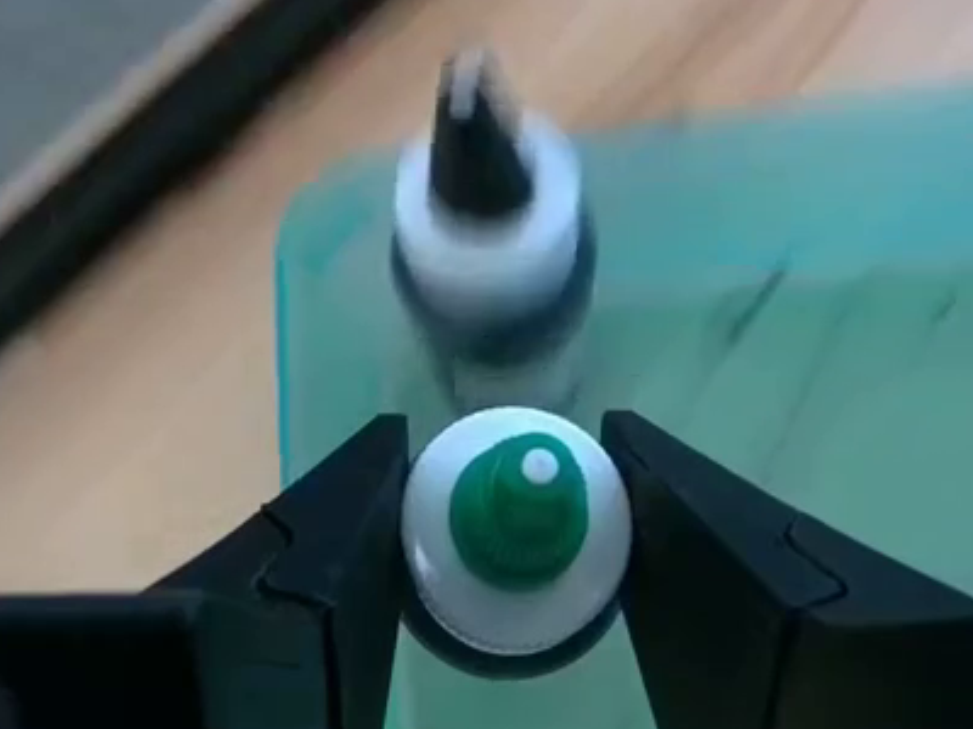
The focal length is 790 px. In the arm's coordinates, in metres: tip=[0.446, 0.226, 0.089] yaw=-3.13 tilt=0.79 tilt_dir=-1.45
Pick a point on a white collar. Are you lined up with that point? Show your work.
White collar: at (492, 263)
Spot straight below the gripper: (513, 453)
Error right in the image ≈ -0.002 m
Error up in the image ≈ 0.023 m
Image right, in the arm's axes = (cos(yaw), sin(yaw)) = (cos(-3.13), sin(-3.13)) = (-1.000, -0.012)
Image up, in the arm's axes = (-sin(yaw), cos(yaw)) = (0.012, -1.000)
Move = error right * image right + error up * image up = -0.002 * (-1.000, -0.012) + 0.023 * (0.012, -1.000) = (0.002, -0.023) m
New position = tip + move = (0.446, 0.226) + (0.002, -0.023) = (0.448, 0.203) m
Distance to move = sqrt(0.002^2 + (-0.023)^2) = 0.023 m
Lined up (within 0.02 m)? 0.023 >= 0.02, so no
